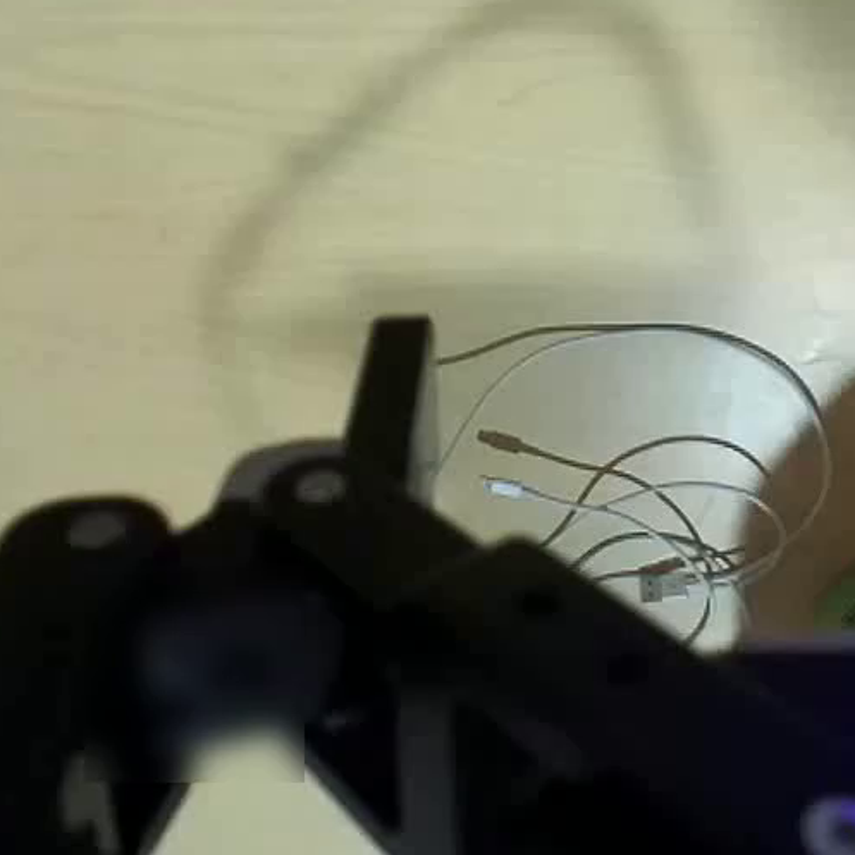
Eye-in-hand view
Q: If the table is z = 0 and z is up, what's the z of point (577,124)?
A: roughly 0.0cm
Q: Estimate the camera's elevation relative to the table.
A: roughly 53.4cm
